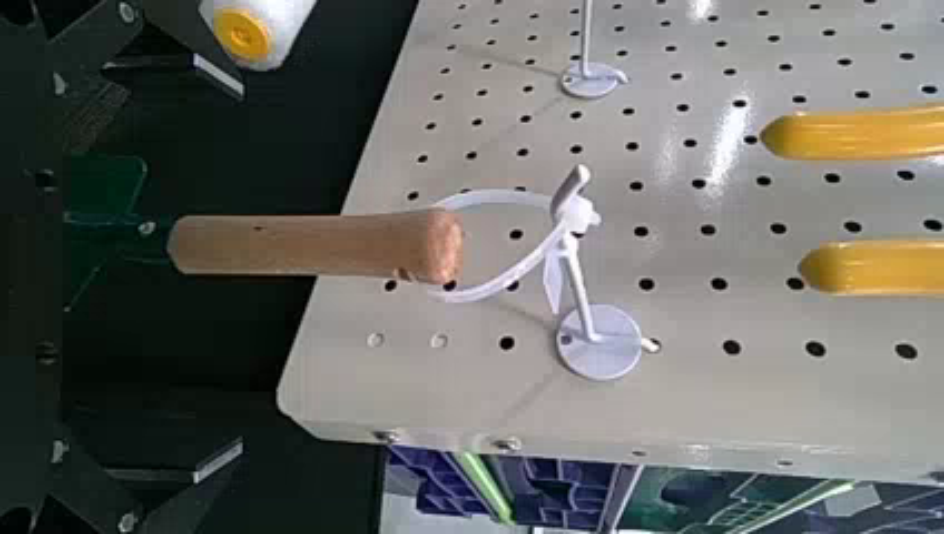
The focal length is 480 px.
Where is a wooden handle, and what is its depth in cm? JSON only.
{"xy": [395, 245], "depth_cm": 12.2}
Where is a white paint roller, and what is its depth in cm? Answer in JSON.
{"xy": [257, 25], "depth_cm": 23.0}
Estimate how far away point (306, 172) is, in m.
0.322
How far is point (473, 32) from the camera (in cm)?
35.1
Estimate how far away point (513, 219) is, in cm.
24.0
